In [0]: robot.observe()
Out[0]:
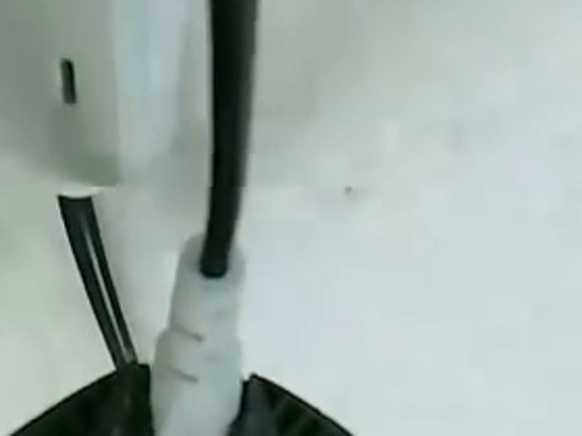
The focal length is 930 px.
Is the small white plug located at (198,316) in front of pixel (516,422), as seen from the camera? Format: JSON {"estimate": true}
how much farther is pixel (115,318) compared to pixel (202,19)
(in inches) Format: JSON {"estimate_in": 1.3}
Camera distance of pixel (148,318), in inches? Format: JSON {"estimate_in": 6.2}
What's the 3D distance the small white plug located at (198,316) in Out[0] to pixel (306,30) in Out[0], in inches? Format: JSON {"estimate_in": 1.5}
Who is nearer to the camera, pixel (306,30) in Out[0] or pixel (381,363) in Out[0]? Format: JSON {"estimate": "pixel (306,30) in Out[0]"}
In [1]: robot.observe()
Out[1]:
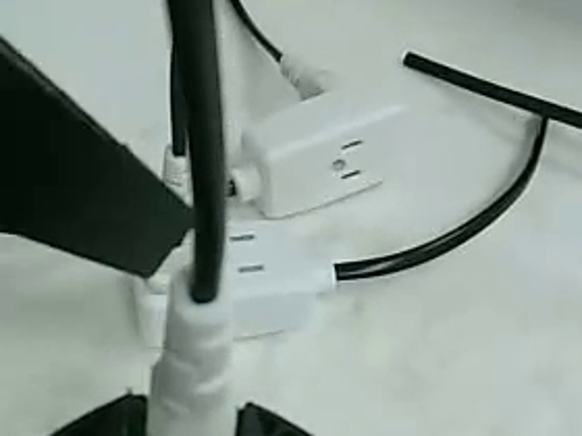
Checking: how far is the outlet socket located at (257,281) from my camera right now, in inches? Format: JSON {"estimate_in": 9.8}
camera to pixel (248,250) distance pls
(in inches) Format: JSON {"estimate_in": 10.2}
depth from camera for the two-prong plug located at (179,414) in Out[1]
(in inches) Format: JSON {"estimate_in": 4.7}
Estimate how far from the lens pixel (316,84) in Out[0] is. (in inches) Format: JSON {"estimate_in": 4.9}
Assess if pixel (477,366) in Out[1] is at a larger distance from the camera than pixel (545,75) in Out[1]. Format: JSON {"estimate": false}
